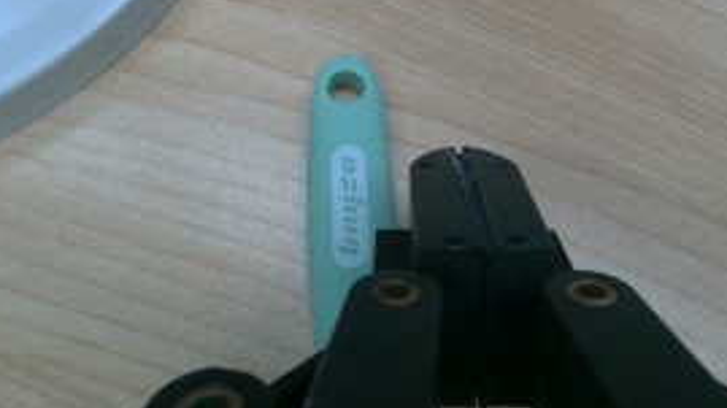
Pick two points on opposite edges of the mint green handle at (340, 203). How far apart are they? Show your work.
Physical span ≈ 1.7 cm
Edges: (309, 204), (393, 202)
Apparent span = √((393 - 309)² + (204 - 202)²) = 84 px
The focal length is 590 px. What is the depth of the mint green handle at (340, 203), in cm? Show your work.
Depth = focal length × physical span / apparent span = 590 × 1.7 / 84 = 11.9 cm
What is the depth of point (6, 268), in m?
0.116
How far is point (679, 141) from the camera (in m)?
0.134
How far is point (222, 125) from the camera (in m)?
0.128
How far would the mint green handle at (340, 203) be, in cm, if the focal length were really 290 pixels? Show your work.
Depth = focal length × physical span / apparent span = 290 × 1.7 / 84 = 5.9 cm
